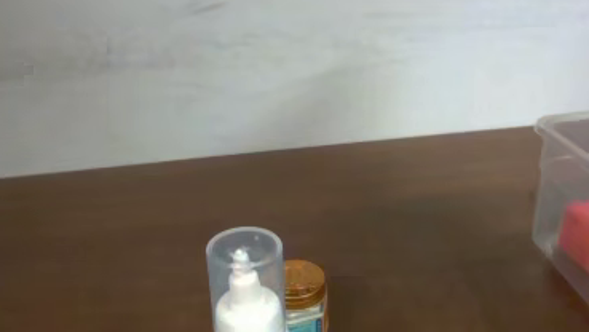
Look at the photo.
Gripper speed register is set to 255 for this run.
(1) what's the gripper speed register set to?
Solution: Set to 255
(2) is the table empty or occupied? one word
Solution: Occupied
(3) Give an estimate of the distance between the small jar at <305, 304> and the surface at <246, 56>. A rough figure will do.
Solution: approximately 0.36 m
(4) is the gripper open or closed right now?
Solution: Can't tell, no gripper fingers are visible in this photo.
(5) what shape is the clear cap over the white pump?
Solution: It's a cylinder with a rounded top edge.
